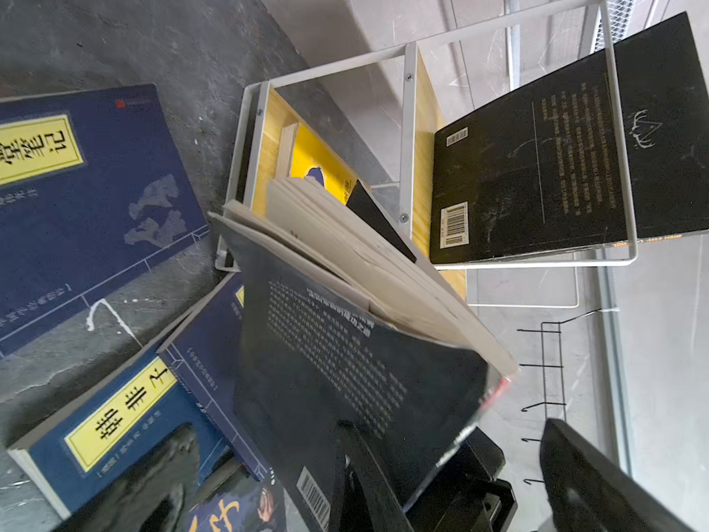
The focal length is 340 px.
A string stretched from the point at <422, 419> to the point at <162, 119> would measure 302 mm.
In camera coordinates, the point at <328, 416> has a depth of 207 mm.
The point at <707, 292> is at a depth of 710 mm.
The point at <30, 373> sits 235 mm from the camera.
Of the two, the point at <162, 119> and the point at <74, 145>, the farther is the point at <162, 119>.
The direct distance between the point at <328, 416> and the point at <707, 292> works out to 932 mm.
